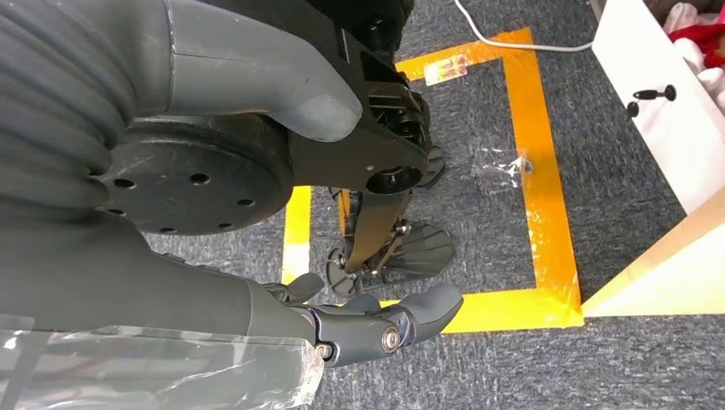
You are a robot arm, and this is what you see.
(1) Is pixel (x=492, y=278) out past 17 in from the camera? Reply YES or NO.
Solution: YES
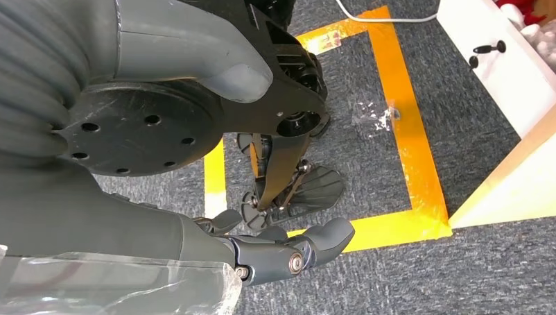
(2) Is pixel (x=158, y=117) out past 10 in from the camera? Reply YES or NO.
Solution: NO
